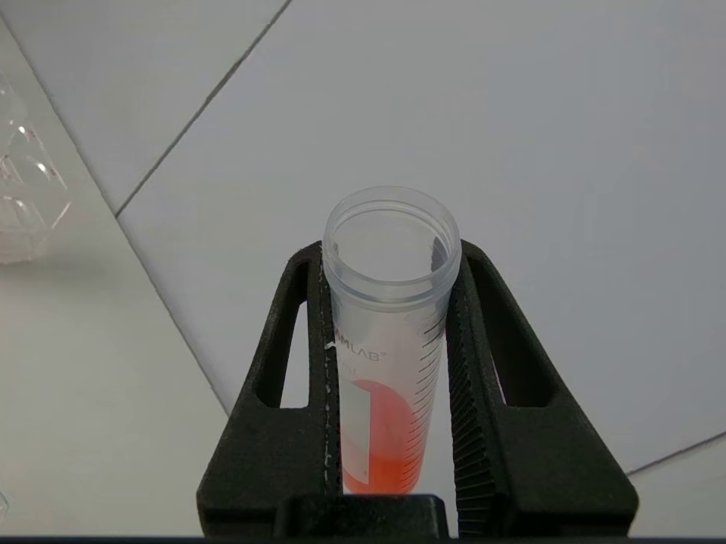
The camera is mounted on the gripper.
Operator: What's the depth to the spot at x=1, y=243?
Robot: Maybe 335mm.
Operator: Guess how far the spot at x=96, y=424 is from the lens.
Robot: 329mm.
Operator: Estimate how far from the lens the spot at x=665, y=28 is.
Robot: Roughly 271mm from the viewpoint.
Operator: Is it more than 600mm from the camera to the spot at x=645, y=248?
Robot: no
